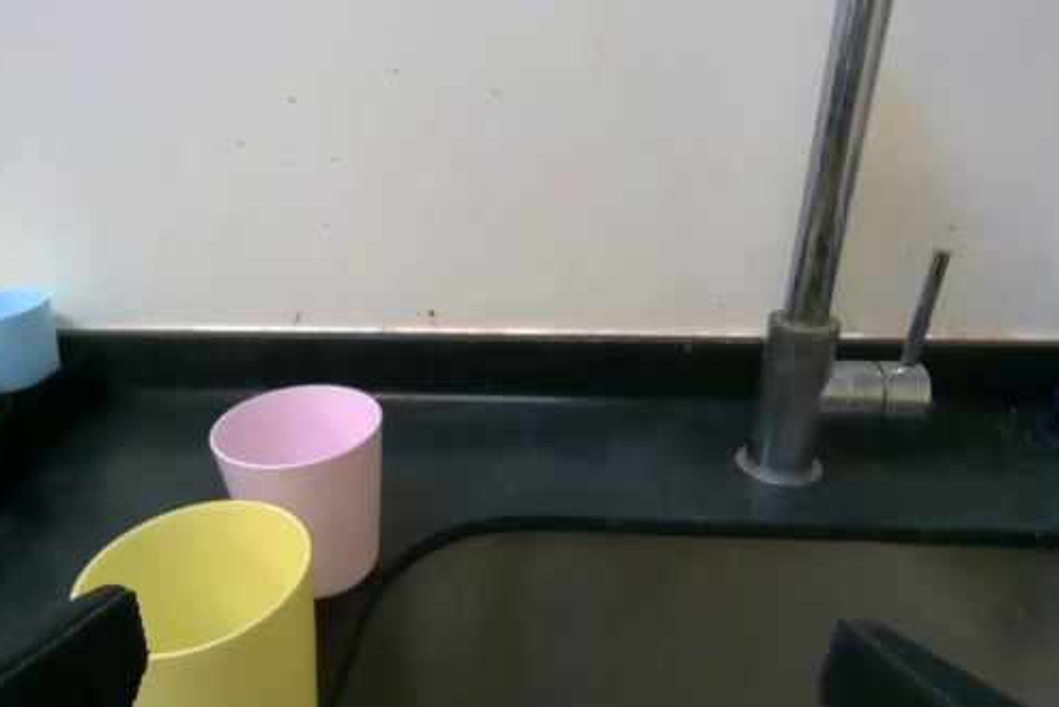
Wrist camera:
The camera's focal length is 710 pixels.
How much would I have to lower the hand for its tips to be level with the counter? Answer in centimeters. about 16.7 cm
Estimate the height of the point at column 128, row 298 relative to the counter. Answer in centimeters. about 7.0 cm
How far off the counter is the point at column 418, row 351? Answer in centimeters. about 3.5 cm
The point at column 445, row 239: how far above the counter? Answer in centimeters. about 11.2 cm
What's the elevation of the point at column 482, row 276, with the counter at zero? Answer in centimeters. about 8.6 cm
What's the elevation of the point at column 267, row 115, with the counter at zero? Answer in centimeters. about 19.4 cm
